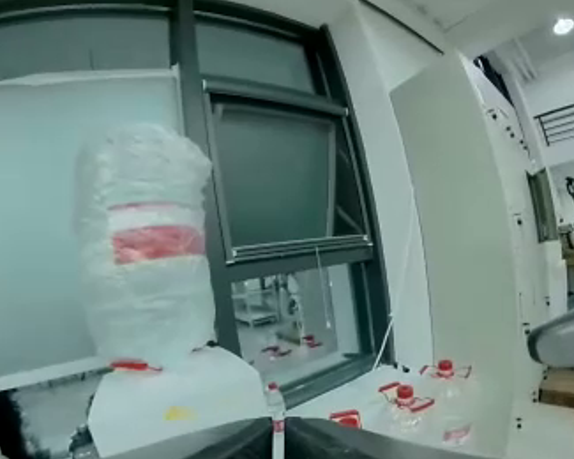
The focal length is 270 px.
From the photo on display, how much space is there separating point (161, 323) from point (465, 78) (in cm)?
155.9

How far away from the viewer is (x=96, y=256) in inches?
15.54

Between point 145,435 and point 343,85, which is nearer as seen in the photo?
point 145,435

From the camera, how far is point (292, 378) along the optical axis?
4.429 ft

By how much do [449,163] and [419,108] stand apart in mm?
353

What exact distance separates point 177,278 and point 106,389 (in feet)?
0.91

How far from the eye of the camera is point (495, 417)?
2.895ft

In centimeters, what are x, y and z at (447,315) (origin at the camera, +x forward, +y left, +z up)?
(119.4, -82.5, -40.3)

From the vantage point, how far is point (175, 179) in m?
0.48

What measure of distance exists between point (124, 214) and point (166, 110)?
0.97 m

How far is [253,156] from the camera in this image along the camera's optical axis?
1.40 metres

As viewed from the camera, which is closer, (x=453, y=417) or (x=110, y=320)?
(x=110, y=320)

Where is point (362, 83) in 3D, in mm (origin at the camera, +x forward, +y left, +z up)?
(1648, -481, 945)

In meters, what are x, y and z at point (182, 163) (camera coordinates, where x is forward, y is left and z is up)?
(0.488, 0.193, 0.130)

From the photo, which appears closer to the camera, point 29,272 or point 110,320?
point 110,320

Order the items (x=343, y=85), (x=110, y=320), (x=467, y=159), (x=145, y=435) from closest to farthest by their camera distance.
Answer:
1. (x=145, y=435)
2. (x=110, y=320)
3. (x=467, y=159)
4. (x=343, y=85)

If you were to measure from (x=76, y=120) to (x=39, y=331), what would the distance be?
874mm

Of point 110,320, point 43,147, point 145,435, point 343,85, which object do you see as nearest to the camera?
point 145,435

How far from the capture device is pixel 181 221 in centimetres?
48.7

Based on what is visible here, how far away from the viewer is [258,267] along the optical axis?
1.16 meters

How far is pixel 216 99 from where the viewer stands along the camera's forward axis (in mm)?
1250

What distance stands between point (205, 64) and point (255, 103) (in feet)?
1.39

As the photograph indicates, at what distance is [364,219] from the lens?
1606 millimetres
